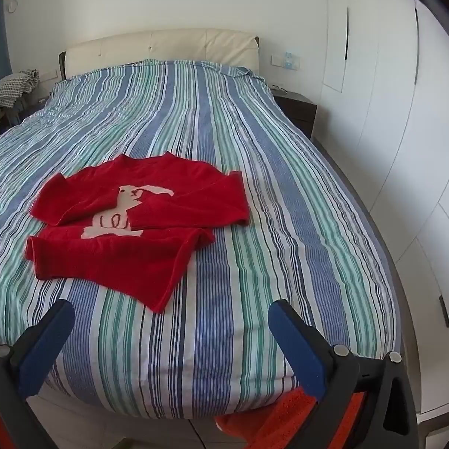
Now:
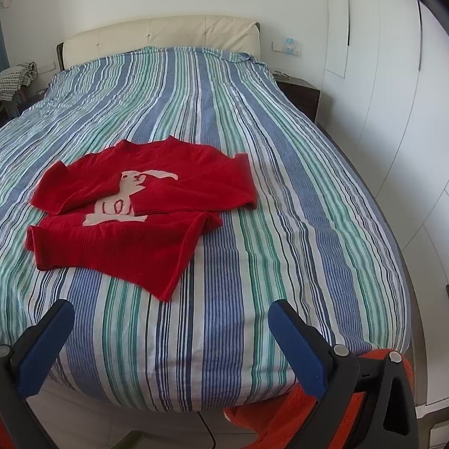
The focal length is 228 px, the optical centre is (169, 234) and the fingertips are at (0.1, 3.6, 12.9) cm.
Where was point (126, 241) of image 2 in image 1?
[122, 255]
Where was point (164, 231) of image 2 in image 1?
[158, 246]
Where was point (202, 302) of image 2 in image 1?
[193, 315]
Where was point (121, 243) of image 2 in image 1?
[118, 256]
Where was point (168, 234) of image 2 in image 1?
[163, 249]
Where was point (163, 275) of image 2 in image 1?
[157, 288]
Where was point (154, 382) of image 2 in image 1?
[147, 389]
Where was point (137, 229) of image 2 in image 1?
[133, 243]
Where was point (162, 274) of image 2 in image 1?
[156, 288]
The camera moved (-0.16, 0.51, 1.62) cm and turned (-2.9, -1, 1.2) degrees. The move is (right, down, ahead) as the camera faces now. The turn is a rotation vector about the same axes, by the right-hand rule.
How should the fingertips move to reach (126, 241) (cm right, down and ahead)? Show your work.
Same point in image 1: (122, 255)
Lens distortion: small
Corrected for the turn = (122, 255) rotated by (2.9, 1, -1.2) degrees = (127, 244)
Parallax in y = 244 - 241 = 3 px, too small to triangulate
Estimated depth ≈ 34.0 cm
Right of the camera = (x - centre x) · depth / focal length = (126 - 169) · 34.0 / 228 = -6.4 cm
Down from the camera = (y - centre y) · depth / focal length = (241 - 234) · 34.0 / 228 = 1.0 cm
From the fingertips = (right, down, depth) - fingertips = (-6.4, 1.0, 34.0) - (0.1, 3.6, 12.9) = (-6.5, -2.6, 21.1) cm
Between the fingers? no
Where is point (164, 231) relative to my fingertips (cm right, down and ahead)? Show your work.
Same point in image 1: (158, 246)
Lens distortion: small
Corrected for the turn = (158, 246) rotated by (2.9, 1, -1.2) degrees = (162, 235)
Parallax in y = 235 - 231 = 4 px, too small to triangulate
Estimated depth ≈ 34.1 cm
Right of the camera = (x - centre x) · depth / focal length = (164 - 169) · 34.1 / 228 = -0.7 cm
Down from the camera = (y - centre y) · depth / focal length = (231 - 234) · 34.1 / 228 = -0.4 cm
From the fingertips = (right, down, depth) - fingertips = (-0.7, -0.4, 34.1) - (0.1, 3.6, 12.9) = (-0.8, -4.0, 21.2) cm
Between the fingers? no
